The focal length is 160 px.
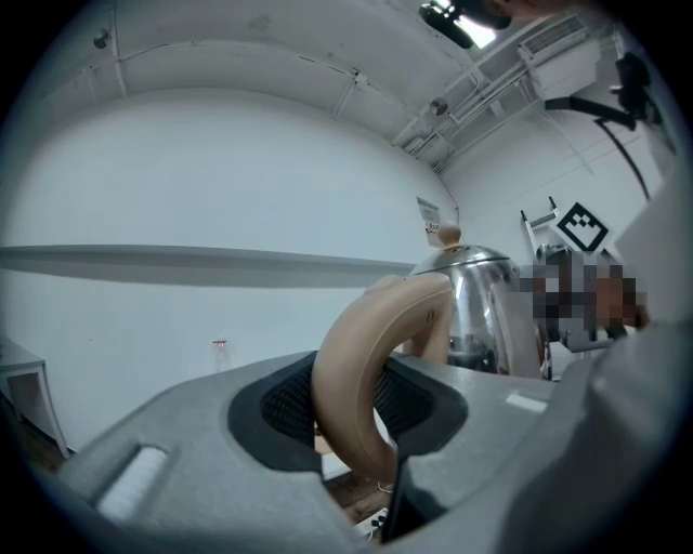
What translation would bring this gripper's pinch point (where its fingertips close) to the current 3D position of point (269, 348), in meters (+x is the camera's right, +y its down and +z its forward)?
(-0.399, 0.319, 0.626)

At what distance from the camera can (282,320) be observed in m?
0.797

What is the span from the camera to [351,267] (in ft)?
3.505

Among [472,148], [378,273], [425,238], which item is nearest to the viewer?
[378,273]

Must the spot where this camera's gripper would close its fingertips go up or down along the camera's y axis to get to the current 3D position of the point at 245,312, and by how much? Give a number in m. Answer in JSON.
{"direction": "down", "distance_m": 0.130}

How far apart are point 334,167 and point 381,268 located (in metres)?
0.802

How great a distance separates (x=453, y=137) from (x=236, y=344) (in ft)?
9.182

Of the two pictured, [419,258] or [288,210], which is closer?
[288,210]

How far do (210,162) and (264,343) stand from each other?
1.006m

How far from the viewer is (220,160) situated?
2.119 feet

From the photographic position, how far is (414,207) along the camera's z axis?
53.47 inches

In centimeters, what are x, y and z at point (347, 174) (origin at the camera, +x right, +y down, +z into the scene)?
(0.0, -70.9, 104.6)

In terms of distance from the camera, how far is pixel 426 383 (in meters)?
0.065

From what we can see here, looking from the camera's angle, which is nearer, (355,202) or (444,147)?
(355,202)

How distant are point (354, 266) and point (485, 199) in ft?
6.086

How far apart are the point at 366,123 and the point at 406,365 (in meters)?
2.012

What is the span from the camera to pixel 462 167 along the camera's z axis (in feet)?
5.438

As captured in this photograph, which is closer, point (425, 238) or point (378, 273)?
point (378, 273)

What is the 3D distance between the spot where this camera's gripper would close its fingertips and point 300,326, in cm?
80.3

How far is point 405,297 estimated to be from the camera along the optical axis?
0.093 meters

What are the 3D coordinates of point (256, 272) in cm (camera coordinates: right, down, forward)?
(-47.2, -1.5, 78.6)

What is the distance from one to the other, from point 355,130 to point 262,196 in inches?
48.76

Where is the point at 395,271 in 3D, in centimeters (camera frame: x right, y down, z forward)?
(38.0, -3.2, 124.2)

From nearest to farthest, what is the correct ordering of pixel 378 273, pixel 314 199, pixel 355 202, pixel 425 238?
1. pixel 314 199
2. pixel 355 202
3. pixel 378 273
4. pixel 425 238

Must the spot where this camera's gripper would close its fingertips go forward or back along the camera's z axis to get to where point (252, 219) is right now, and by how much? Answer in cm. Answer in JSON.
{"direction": "forward", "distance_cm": 57.5}

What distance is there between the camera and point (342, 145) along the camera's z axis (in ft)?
3.643

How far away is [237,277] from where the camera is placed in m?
0.737
